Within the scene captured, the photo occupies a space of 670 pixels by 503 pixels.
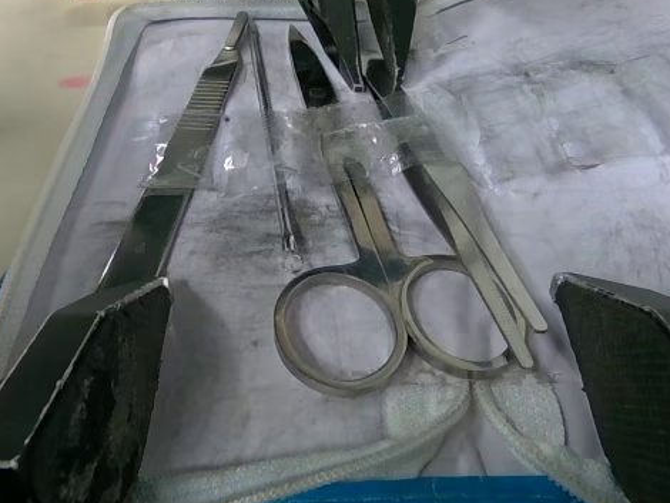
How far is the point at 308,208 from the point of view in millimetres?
115

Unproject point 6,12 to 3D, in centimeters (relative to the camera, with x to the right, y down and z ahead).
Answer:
(-10.9, -7.9, 17.9)

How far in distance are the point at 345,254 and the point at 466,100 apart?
2.18 inches

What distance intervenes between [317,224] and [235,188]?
0.78 inches

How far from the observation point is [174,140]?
0.419 feet

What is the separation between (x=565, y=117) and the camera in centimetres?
13.0

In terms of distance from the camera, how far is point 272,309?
10.0 centimetres

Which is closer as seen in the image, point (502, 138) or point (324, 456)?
point (324, 456)

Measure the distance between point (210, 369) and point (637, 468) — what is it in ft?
0.21

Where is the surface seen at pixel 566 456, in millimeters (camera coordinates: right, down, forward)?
(34, 30, 82)

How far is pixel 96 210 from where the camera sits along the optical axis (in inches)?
4.45

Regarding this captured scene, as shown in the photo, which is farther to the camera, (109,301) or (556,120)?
(556,120)

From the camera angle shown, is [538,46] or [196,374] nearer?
[196,374]

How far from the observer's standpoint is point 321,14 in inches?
5.53

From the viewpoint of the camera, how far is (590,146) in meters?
0.12

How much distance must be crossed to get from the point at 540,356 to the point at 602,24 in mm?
107

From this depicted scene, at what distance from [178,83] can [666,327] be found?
121mm

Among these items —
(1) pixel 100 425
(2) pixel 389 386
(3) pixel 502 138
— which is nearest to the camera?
(1) pixel 100 425

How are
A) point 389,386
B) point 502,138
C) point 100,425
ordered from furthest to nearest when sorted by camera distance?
point 502,138 → point 389,386 → point 100,425

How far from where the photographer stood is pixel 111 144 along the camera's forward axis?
127 mm

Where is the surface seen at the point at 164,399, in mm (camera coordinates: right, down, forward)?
(-27, 23, 86)

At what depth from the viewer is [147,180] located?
120 millimetres
